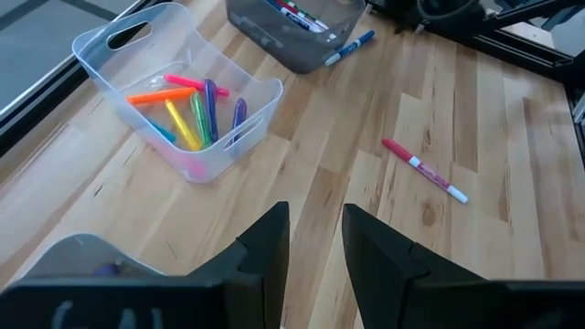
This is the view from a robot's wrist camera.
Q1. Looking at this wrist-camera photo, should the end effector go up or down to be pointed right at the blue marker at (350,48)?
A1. up

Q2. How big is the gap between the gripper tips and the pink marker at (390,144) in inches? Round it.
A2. 13

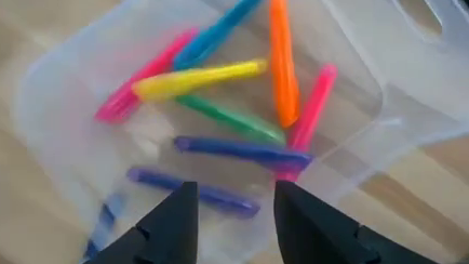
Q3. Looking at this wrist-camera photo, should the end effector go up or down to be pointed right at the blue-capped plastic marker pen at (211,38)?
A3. up

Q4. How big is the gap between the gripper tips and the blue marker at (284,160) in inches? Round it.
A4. 5

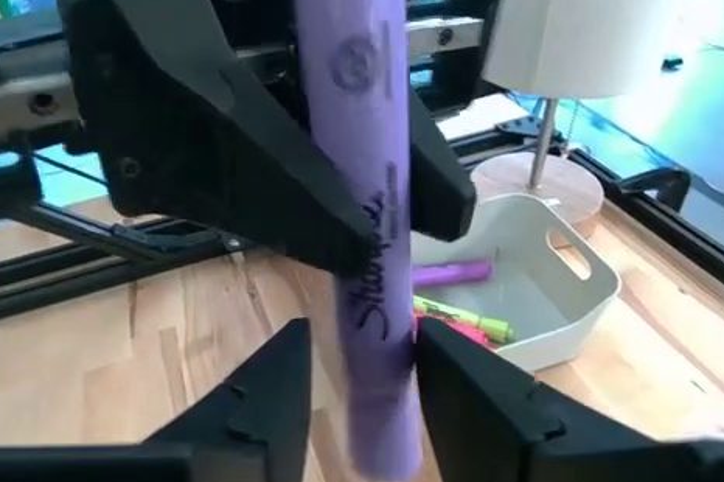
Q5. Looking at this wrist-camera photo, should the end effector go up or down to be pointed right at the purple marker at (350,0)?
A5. up

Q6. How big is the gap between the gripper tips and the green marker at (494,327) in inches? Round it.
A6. 14

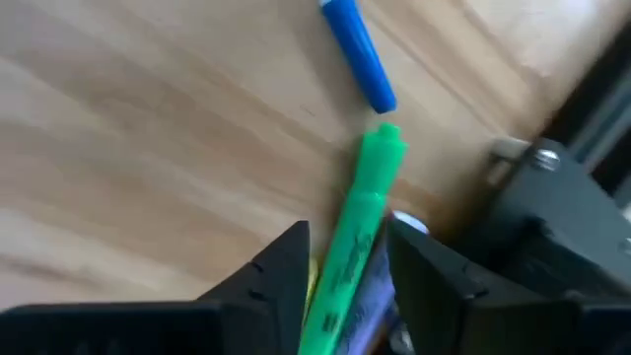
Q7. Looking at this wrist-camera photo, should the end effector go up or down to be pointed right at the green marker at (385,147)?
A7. up

